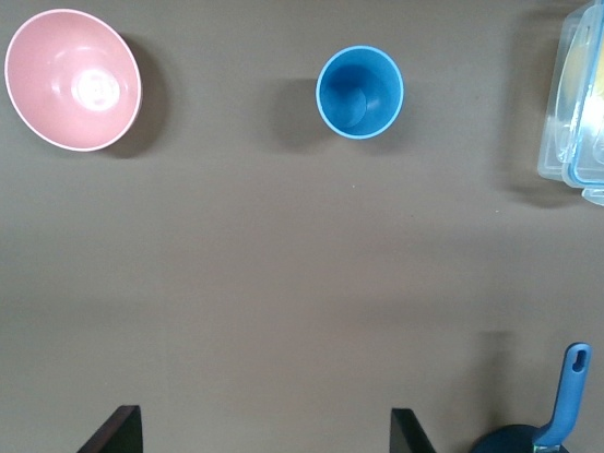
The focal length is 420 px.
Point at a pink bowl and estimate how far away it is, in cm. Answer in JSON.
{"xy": [71, 70], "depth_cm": 46.2}
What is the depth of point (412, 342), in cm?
58.5
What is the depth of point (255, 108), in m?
0.497
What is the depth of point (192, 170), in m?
0.512
